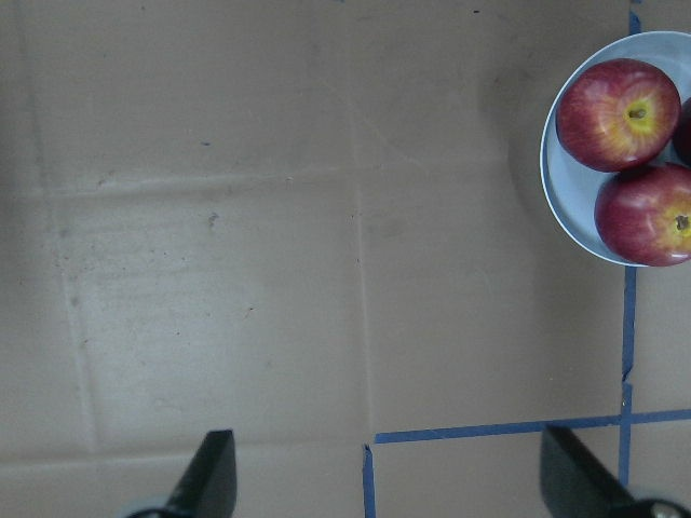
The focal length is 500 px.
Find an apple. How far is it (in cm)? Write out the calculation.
Position in the image: (618, 113)
Endpoints: (579, 75), (657, 153)
Span in pixels = sqrt((657 - 579)**2 + (153 - 75)**2) = 110 px
Physical span ~ 7.7 cm
Depth = focal length * physical span / span in pixels = 500 * 7.7 / 110 = 35.0 cm
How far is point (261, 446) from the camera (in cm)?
45.1
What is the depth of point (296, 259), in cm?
42.4
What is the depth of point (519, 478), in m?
0.463
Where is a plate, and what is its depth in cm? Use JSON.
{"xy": [572, 183], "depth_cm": 40.8}
